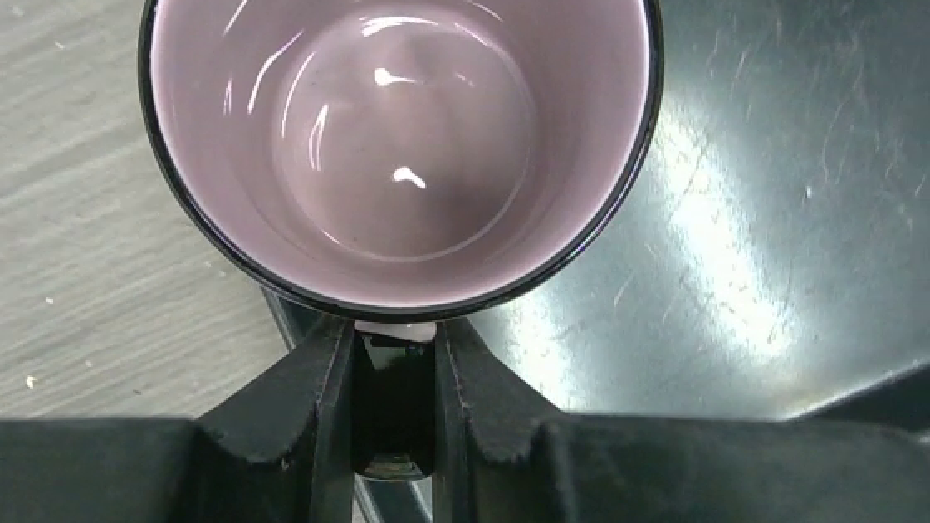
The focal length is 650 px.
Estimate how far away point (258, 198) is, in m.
0.131
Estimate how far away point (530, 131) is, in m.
0.147
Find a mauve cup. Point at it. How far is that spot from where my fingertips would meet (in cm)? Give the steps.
Where the fingertips would meet: pixel (389, 314), depth ~ 14.9 cm
Mauve cup: pixel (401, 39), depth ~ 14.8 cm
Ahead = object depth - fingertip depth = 14.8 - 14.9 = -0.1 cm
Right of the fingertips ~ 0.3 cm
Down from the fingertips ~ -6.3 cm
Total distance = sqrt(ahead**2 + right**2 + down**2) = sqrt((-0.1)**2 + 0.3**2 + (-6.3)**2) = 6.3 cm
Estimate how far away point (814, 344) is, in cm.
24.4
